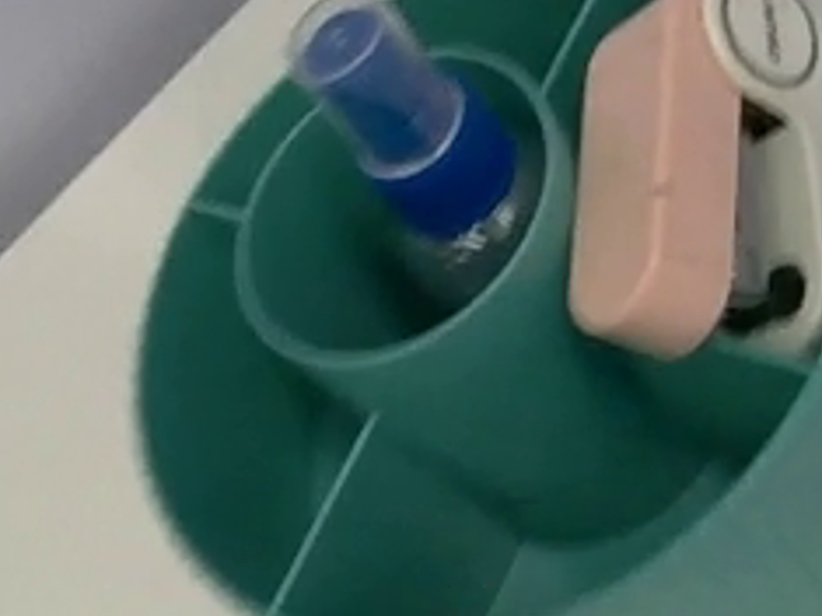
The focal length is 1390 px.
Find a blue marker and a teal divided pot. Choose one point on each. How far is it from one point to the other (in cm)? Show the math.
Blue marker: at (438, 152), depth ≈ 21.2 cm
Teal divided pot: at (376, 467), depth ≈ 25.7 cm
Difference in the image plane ≈ 4.8 cm
Depth difference = 25.7 − 21.2 = 4.5 cm
Total distance = √(difference in the image plane² + depth difference²) = √(4.8² + 4.5²) = 6.6 cm
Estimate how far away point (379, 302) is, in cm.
26.1
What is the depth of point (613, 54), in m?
0.22
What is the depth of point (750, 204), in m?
0.22
